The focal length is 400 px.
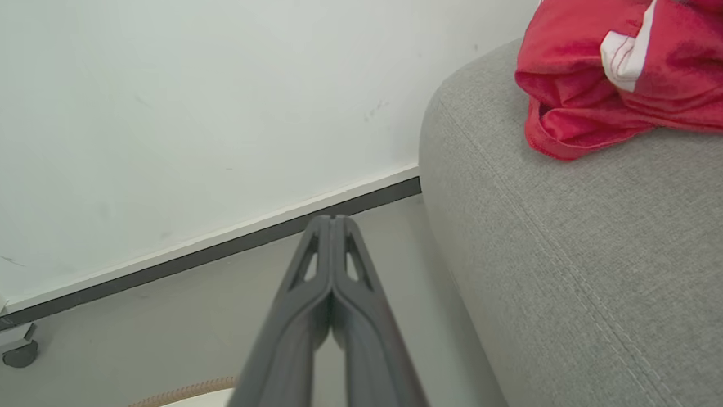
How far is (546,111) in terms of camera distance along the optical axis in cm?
29.0

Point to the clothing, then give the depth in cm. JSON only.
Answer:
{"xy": [666, 39], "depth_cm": 21.0}

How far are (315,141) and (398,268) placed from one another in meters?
0.274

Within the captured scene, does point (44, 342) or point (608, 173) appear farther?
point (44, 342)

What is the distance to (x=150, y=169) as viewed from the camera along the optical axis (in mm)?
719

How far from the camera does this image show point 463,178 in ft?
1.163

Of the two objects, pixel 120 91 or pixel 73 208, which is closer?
pixel 120 91

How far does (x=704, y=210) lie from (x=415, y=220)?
1.892ft

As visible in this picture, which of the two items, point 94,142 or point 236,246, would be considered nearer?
point 94,142

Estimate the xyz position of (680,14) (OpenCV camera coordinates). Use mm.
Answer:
(168, -100, 212)

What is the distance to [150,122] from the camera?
66.8 cm

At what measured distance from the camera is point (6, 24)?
21.53 inches

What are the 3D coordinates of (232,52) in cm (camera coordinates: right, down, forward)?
(-20.6, -24.1, 62.0)

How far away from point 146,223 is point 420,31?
0.639 meters

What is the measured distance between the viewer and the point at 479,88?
393 mm

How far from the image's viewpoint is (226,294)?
780mm

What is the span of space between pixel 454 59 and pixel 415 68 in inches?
2.61

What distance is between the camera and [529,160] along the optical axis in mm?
296
